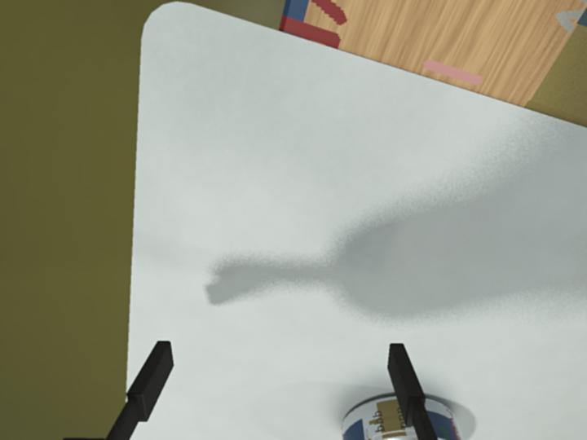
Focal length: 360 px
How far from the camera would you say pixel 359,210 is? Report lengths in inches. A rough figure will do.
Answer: 7 inches
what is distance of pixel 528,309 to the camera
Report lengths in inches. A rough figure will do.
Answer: 8 inches
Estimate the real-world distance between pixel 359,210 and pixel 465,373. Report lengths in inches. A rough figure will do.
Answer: 6 inches
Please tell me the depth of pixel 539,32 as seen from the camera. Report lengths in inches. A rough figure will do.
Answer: 5 inches
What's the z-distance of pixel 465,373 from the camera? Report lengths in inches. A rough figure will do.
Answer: 9 inches
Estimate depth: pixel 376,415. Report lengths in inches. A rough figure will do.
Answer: 10 inches
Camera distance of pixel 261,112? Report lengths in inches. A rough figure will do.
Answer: 6 inches
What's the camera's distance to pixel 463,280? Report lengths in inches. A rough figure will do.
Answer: 8 inches
